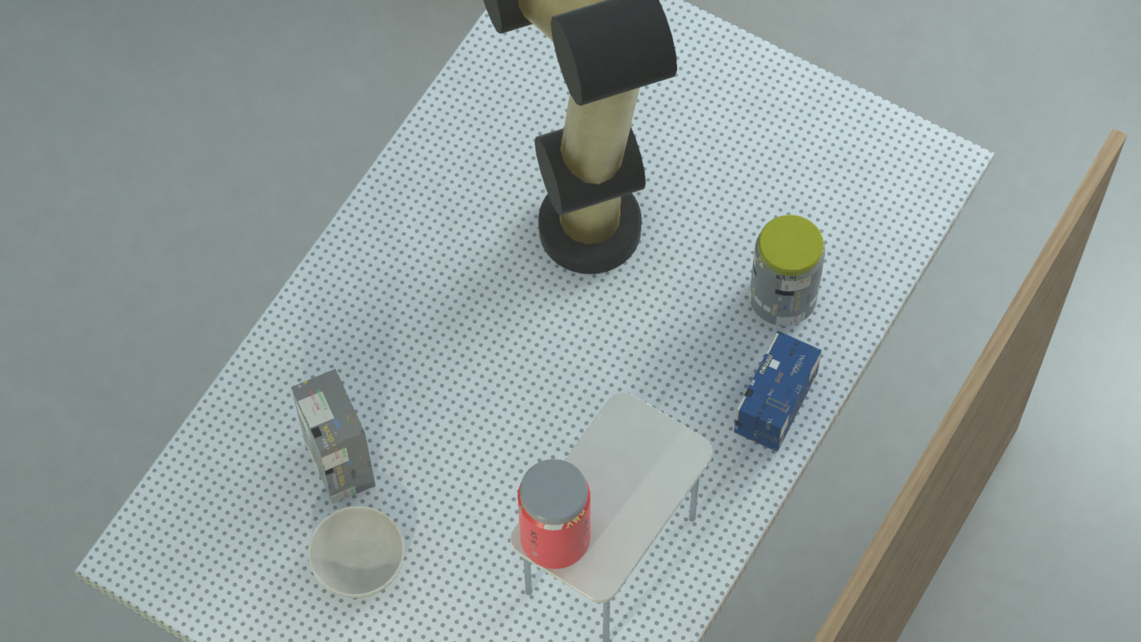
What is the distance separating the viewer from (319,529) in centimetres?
310.2

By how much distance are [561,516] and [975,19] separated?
1.906 metres

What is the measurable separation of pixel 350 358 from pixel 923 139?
0.833 meters

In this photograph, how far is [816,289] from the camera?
321.6 centimetres

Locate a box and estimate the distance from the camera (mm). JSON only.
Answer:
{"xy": [777, 391], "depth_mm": 3151}

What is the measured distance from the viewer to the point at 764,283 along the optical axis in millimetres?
3187

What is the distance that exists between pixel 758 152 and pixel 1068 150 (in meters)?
1.059

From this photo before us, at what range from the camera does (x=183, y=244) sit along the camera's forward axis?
4.195 metres

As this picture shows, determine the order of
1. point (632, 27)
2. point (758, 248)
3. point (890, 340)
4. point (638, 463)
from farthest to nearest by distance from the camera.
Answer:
point (890, 340) → point (758, 248) → point (638, 463) → point (632, 27)

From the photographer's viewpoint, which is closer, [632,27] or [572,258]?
[632,27]

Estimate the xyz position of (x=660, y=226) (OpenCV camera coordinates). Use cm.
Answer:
(12.0, -12.7, 334.1)

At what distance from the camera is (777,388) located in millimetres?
3153

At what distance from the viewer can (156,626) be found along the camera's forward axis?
389.2cm

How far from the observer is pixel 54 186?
4.246 metres

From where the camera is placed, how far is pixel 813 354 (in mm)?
3174

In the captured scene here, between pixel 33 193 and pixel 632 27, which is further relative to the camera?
pixel 33 193

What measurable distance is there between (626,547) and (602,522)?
1.63 inches

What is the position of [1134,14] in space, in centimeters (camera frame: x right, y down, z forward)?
(99.0, -53.8, 438.6)
